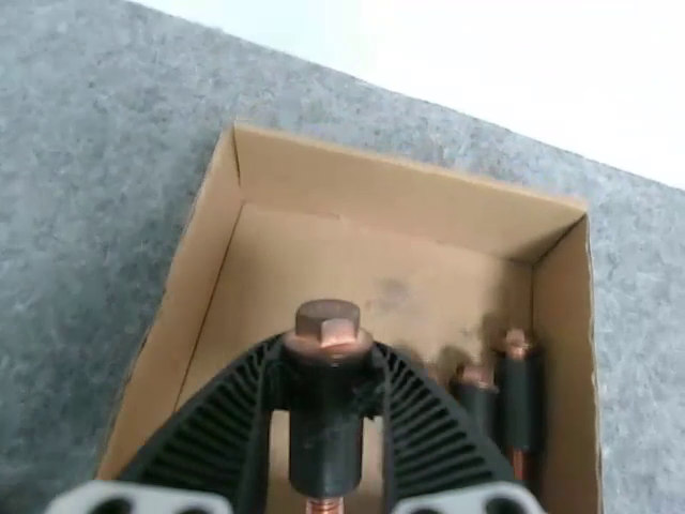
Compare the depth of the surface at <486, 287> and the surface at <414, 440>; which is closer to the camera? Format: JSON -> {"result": "surface at <414, 440>"}
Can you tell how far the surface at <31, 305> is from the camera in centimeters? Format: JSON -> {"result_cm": 20.9}
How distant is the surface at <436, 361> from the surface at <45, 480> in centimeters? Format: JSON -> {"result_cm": 16.1}
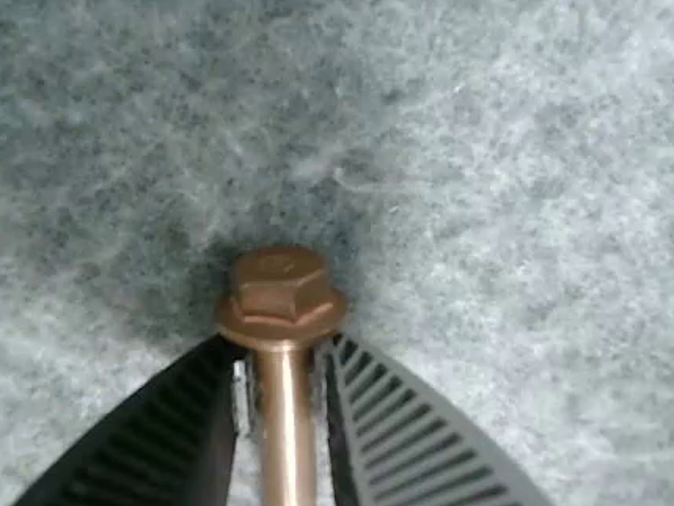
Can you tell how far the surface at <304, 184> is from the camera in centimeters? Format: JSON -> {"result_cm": 11.2}
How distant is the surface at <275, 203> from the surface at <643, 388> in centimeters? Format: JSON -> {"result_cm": 7.6}
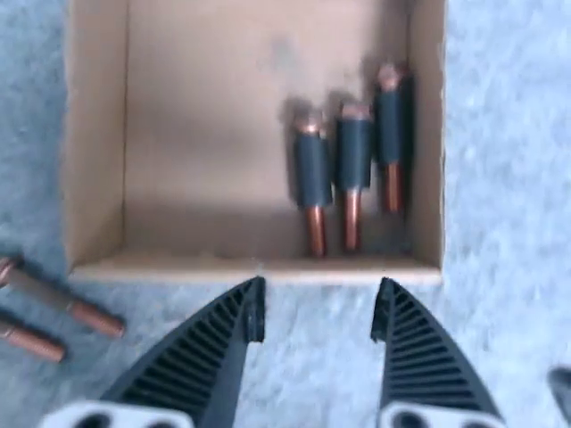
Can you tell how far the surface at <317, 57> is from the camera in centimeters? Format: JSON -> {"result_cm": 21.2}
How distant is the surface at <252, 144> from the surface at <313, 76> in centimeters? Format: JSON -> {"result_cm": 4.8}
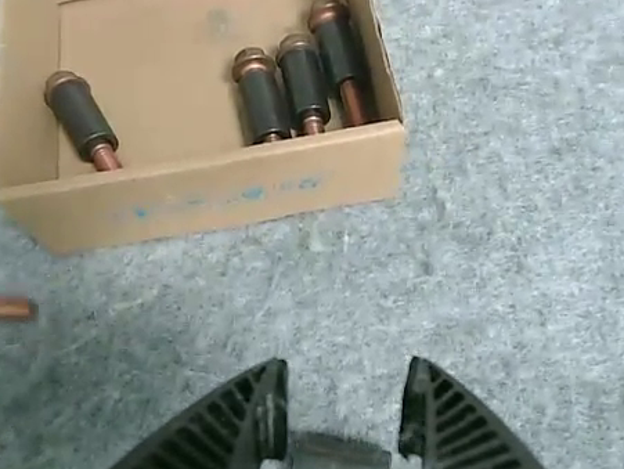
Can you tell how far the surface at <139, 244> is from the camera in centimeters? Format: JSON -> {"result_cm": 27.3}
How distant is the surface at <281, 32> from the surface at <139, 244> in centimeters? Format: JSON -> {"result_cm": 12.8}
